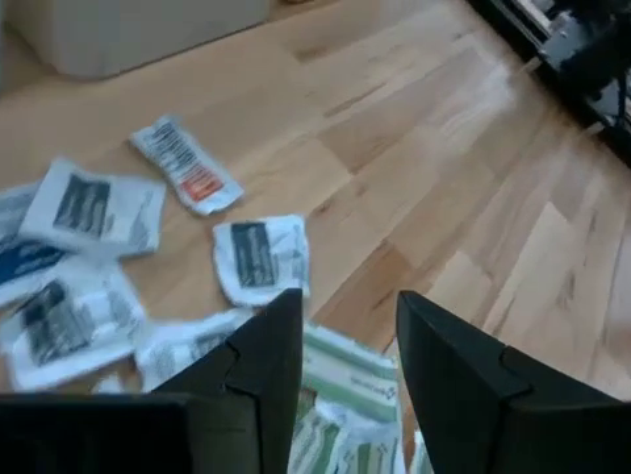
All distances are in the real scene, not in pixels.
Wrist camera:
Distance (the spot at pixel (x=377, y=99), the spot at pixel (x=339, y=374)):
22.9 centimeters
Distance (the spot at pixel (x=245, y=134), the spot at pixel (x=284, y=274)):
9.6 centimeters
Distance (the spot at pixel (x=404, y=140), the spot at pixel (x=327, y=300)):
16.5 centimeters
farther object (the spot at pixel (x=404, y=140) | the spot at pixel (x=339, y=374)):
the spot at pixel (x=404, y=140)
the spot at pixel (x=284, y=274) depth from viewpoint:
23.1 centimeters
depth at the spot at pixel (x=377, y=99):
35.0 centimeters
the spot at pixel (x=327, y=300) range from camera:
23.9 centimeters
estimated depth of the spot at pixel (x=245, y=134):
26.7 centimeters
